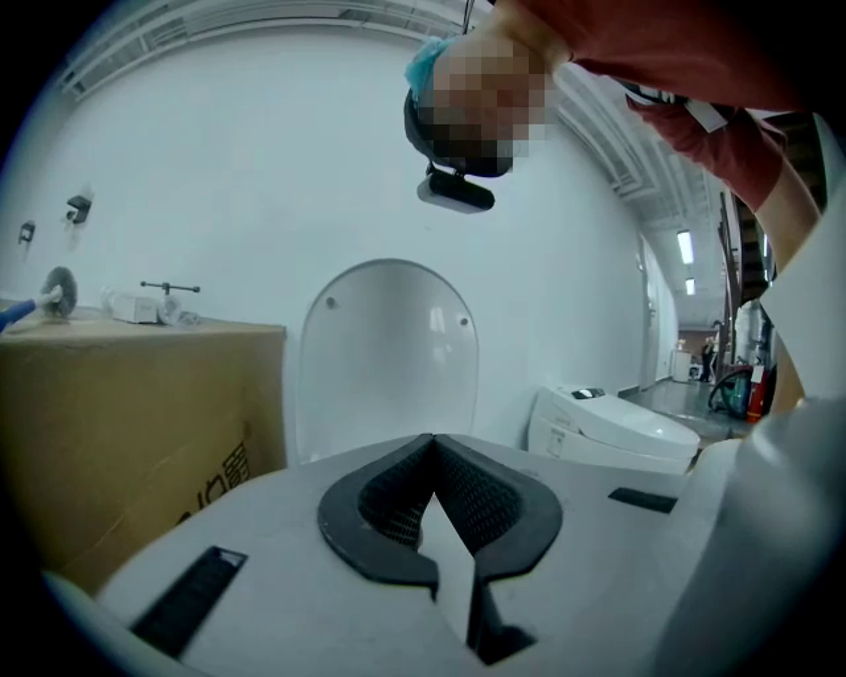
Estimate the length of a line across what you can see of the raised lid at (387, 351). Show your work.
True size ≈ 35.4 cm
Opposite edges: (297, 368), (476, 336)
Apparent size = √((476 - 297)² + (368 - 336)²) = 182 px
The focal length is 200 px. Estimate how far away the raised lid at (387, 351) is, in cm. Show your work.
Distance from the camera = focal length · true size / apparent size = 200 · 35.4 / 182 = 38.9 cm
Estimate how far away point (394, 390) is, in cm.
36.9
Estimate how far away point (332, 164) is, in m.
0.51
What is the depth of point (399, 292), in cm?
38.1
